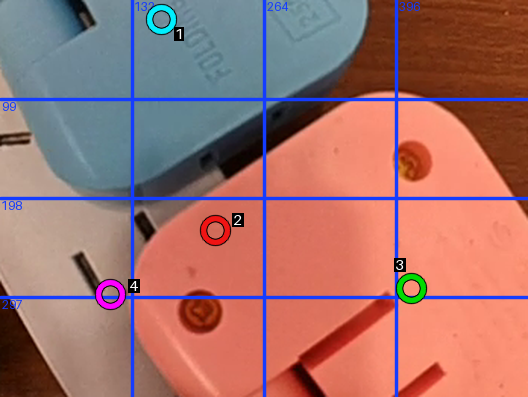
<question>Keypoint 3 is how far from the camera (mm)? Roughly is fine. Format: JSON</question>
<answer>{"result_mm": 66}</answer>
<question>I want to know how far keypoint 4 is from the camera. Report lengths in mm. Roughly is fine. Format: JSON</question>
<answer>{"result_mm": 81}</answer>
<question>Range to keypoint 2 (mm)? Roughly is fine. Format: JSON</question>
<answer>{"result_mm": 66}</answer>
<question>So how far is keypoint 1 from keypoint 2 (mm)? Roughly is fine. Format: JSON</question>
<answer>{"result_mm": 32}</answer>
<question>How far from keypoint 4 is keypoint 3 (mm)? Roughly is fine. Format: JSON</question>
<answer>{"result_mm": 48}</answer>
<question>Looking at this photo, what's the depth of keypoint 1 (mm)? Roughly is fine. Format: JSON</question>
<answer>{"result_mm": 71}</answer>
